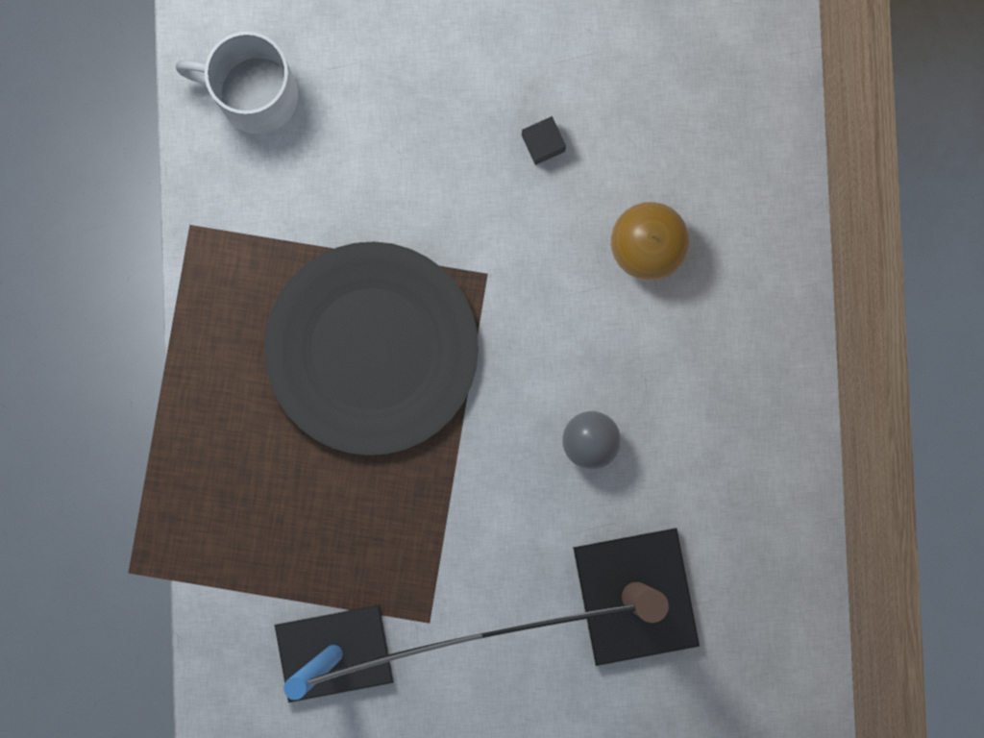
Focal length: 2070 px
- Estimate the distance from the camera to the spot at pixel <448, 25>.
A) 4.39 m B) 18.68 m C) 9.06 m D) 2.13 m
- D) 2.13 m
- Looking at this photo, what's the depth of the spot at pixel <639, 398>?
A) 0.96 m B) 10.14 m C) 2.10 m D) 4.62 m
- C) 2.10 m
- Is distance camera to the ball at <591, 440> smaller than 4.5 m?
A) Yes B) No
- A) Yes
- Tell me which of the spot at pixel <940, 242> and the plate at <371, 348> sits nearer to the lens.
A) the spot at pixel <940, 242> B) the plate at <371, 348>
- B) the plate at <371, 348>
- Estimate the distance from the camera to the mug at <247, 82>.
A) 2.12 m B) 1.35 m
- A) 2.12 m
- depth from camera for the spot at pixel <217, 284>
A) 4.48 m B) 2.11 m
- B) 2.11 m
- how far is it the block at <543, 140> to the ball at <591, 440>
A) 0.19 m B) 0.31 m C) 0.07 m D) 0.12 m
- B) 0.31 m
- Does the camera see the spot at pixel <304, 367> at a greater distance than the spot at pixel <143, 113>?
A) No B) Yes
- A) No
